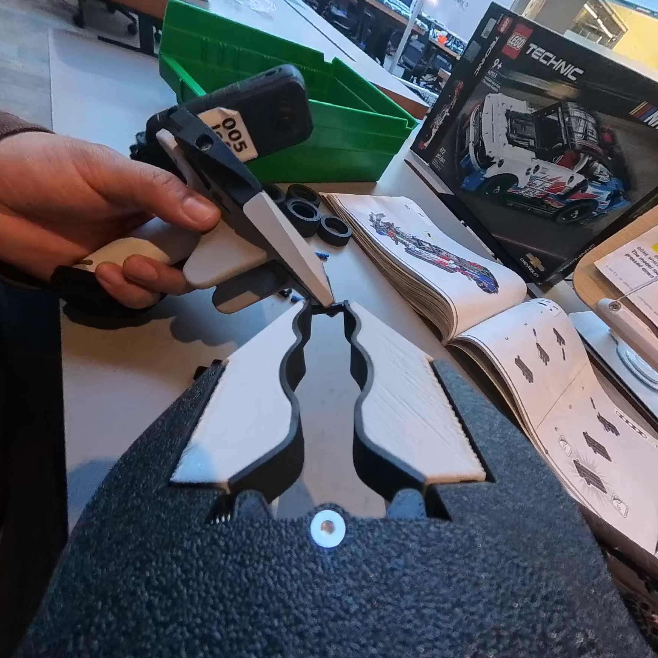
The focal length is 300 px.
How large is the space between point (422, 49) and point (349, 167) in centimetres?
439.3

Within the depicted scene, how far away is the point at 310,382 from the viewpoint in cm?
23.8

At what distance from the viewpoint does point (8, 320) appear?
0.26 metres

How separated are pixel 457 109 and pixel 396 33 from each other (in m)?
3.27

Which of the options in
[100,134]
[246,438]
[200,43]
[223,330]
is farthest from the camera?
[200,43]

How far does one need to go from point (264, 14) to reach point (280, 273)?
0.84 meters

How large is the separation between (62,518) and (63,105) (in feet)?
1.32

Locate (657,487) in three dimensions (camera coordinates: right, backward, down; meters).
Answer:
(0.347, -0.316, 0.168)

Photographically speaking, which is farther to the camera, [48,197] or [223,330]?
[223,330]

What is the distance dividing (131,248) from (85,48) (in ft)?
1.56

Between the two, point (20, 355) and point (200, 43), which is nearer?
point (20, 355)

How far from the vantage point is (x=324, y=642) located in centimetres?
3.9

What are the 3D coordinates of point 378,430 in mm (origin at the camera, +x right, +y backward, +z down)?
(12, -73, 25)

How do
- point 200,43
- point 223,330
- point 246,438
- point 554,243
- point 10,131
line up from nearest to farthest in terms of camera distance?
point 246,438 < point 10,131 < point 223,330 < point 200,43 < point 554,243

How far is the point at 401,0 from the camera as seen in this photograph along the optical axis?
9.263 feet

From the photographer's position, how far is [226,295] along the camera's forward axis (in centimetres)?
18.4

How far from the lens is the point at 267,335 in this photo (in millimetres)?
109

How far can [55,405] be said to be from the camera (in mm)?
240

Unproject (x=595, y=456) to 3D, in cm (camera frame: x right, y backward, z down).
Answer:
(27.4, -31.0, 13.3)

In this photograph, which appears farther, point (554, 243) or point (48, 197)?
point (554, 243)

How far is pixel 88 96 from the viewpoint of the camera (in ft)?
1.18

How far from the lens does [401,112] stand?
47.9 cm

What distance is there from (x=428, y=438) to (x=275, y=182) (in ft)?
1.34
